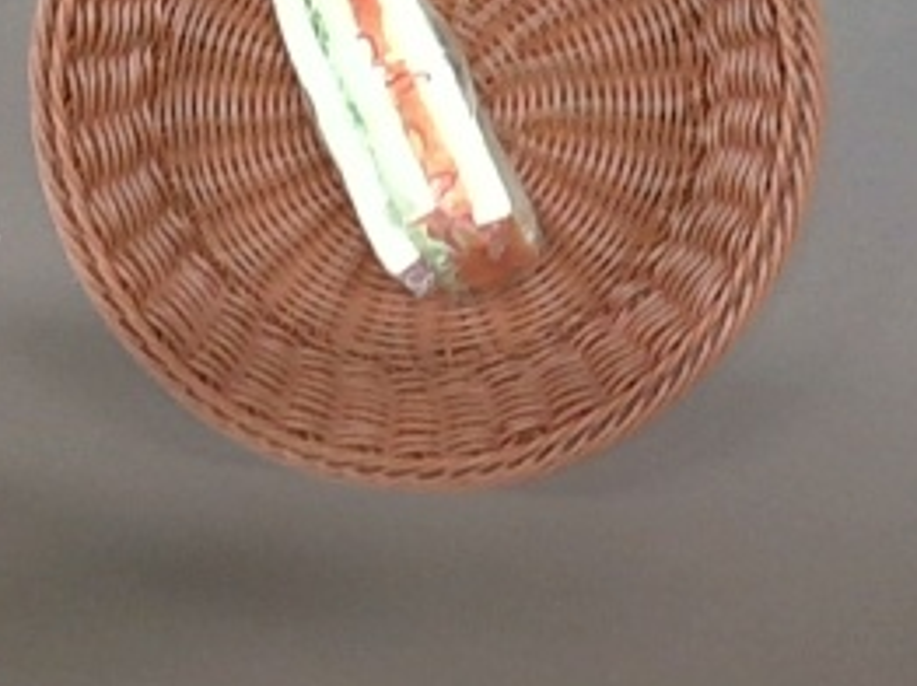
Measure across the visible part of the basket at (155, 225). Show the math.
True size ≈ 29.2 cm
Edges: (29, 78), (820, 78)
Size in pixels = 820 − 29 = 791 px
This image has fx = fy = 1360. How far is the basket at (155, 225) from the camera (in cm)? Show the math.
Distance from the camera = focal length × true size ÷ size in pixels = 1360 × 29.2 ÷ 791 = 50.2 cm
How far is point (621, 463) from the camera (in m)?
0.602
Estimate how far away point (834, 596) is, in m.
0.618
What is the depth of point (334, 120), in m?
0.470
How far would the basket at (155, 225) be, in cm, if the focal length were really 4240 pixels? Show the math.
Distance from the camera = focal length × true size ÷ size in pixels = 4240 × 29.2 ÷ 791 = 156.5 cm
